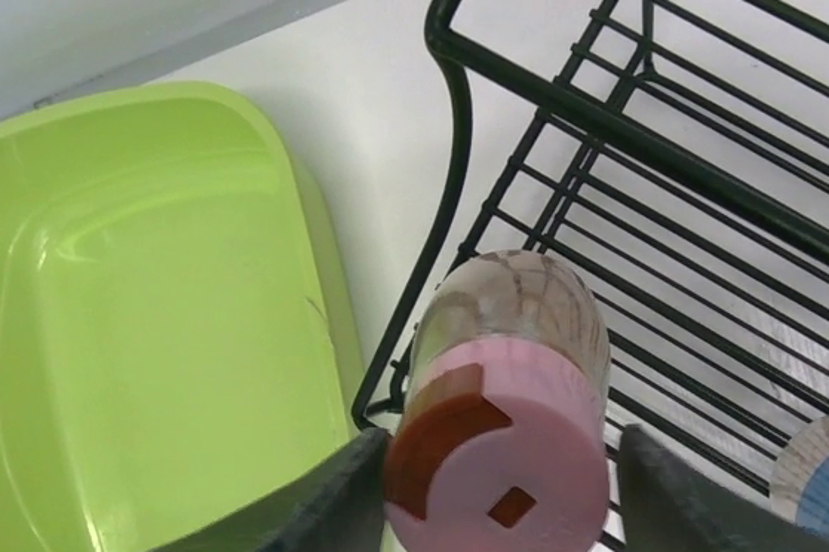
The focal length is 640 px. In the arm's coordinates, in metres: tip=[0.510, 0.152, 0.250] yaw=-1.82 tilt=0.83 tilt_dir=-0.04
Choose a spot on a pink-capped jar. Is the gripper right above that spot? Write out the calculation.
Pink-capped jar: at (501, 490)
Spot straight below the gripper: (504, 438)
Error right in the picture ≈ 0.006 m
Error up in the picture ≈ -0.006 m
Picture right, in the arm's axes = (cos(yaw), sin(yaw)) = (cos(-1.82), sin(-1.82)) = (-0.247, -0.969)
Picture up, in the arm's axes = (-sin(yaw), cos(yaw)) = (0.969, -0.247)
Move = error right × picture right + error up × picture up = 0.006 × (-0.247, -0.969) + (-0.006) × (0.969, -0.247) = (-0.007, -0.004) m
Target = tip + move = (0.510, 0.152) + (-0.007, -0.004) = (0.503, 0.148) m
Length of the move = √((-0.007)² + (-0.004)²) = 0.008 m
Lined up (within 0.02 m)? 0.008 < 0.02, so yes
